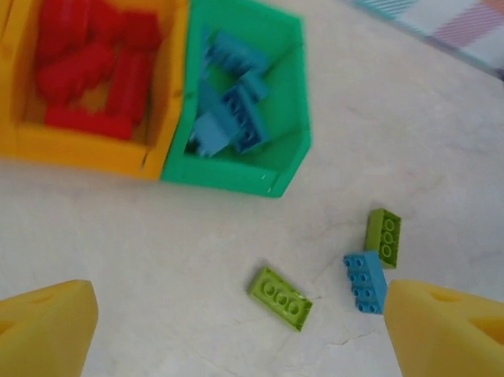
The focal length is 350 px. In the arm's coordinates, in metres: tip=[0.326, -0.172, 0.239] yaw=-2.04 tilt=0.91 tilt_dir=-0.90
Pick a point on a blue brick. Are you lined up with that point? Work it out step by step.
Blue brick: at (366, 281)
Going straight down, the gripper lands at: (109, 294)
Gap right in the picture ≈ 0.253 m
Gap up in the picture ≈ 0.010 m
Picture right, in the arm's axes = (cos(yaw), sin(yaw)) = (cos(-2.04), sin(-2.04)) = (-0.452, -0.892)
Picture up, in the arm's axes = (-sin(yaw), cos(yaw)) = (0.892, -0.452)
Move = gap right × picture right + gap up × picture up = 0.253 × (-0.452, -0.892) + 0.010 × (0.892, -0.452) = (-0.105, -0.230) m
New position = tip + move = (0.326, -0.172) + (-0.105, -0.230) = (0.221, -0.402) m
Length of the move = √((-0.105)² + (-0.230)²) = 0.253 m
Lined up (within 0.02 m)? 0.253 ≥ 0.02, so no
